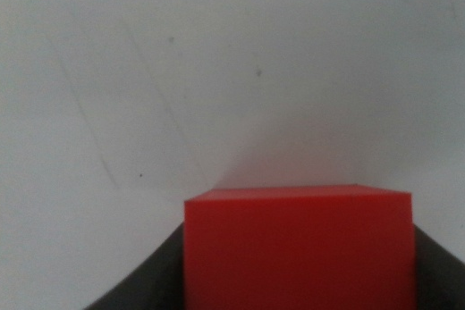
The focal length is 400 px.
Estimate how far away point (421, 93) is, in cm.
14.2
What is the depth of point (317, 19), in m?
0.14
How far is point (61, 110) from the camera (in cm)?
12.8
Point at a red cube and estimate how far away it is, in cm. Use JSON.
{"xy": [294, 247], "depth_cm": 8.8}
